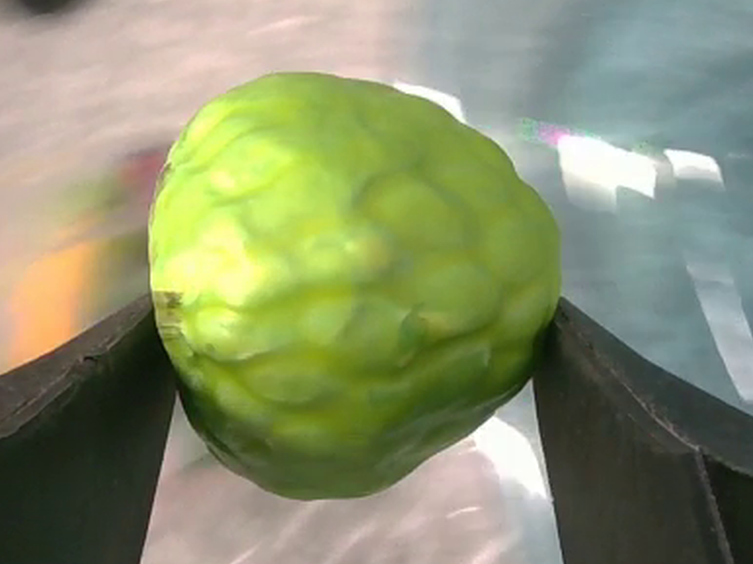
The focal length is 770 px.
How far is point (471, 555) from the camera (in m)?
0.373
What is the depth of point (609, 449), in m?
0.093
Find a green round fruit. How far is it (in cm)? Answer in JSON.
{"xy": [356, 268], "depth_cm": 10.6}
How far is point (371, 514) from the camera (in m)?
0.401
